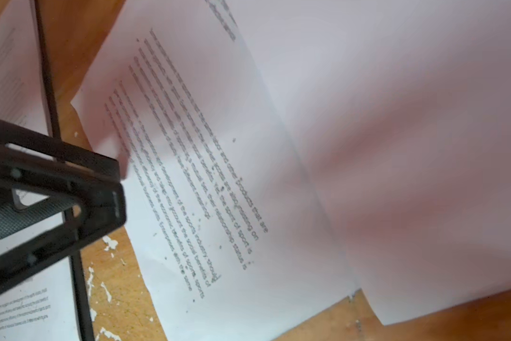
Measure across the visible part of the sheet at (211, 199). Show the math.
Real size ≈ 20.9 cm
Endpoints: (124, 5), (273, 337)
Apparent size = √((273 − 124)² + (337 − 5)²) = 364 px
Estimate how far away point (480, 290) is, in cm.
10.6
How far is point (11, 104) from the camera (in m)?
0.295
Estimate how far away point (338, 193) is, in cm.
13.1
